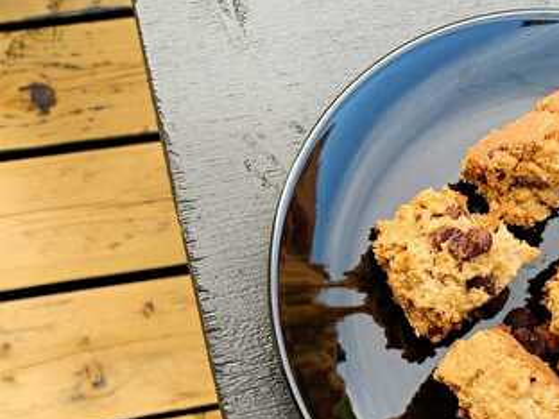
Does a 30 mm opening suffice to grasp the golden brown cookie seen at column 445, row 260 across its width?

no

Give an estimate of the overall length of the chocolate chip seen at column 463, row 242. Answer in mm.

21 mm

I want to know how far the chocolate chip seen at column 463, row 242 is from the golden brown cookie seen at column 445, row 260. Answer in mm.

9 mm

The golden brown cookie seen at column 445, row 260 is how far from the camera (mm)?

525 mm

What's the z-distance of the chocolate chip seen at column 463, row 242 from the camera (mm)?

525 mm

